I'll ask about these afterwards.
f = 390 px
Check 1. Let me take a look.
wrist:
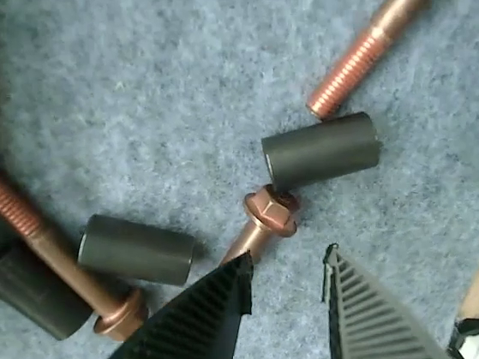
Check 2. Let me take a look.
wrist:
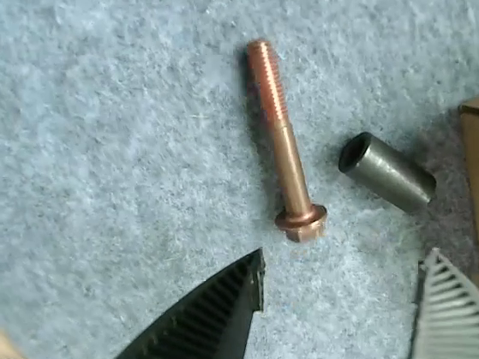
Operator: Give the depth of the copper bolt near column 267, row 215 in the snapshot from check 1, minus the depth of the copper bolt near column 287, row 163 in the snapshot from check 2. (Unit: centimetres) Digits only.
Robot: -2.0
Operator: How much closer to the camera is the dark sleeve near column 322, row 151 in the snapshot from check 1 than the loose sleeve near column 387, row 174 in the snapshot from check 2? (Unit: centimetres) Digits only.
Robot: 2.6
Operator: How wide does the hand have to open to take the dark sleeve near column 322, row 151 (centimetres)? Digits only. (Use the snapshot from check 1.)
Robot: 1.8
